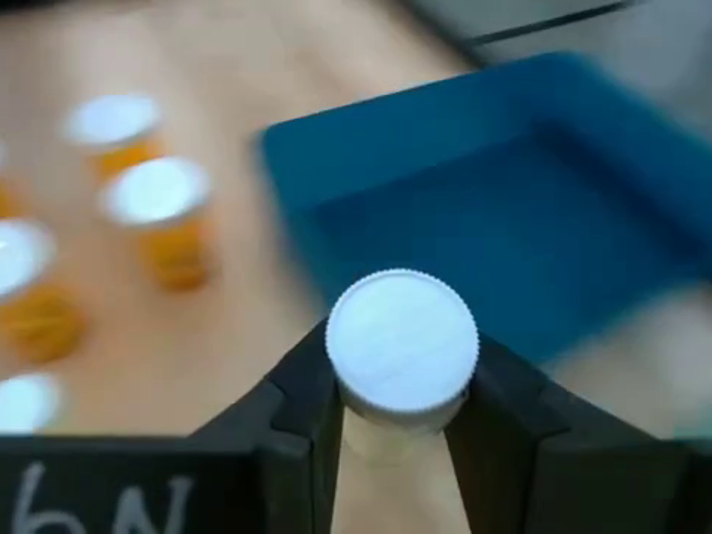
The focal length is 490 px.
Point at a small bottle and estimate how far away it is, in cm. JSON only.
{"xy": [402, 349], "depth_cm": 8.1}
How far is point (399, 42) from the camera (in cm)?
48.9
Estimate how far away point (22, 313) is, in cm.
21.6
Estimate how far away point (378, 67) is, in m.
0.456
